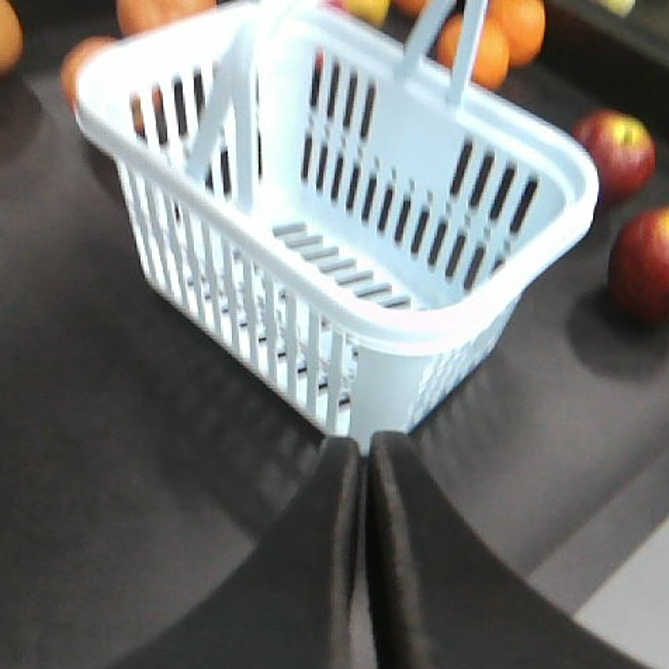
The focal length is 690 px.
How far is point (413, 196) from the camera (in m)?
0.488
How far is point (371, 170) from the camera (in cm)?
50.2
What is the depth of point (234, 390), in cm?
44.5
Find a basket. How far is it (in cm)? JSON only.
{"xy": [347, 211], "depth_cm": 54.5}
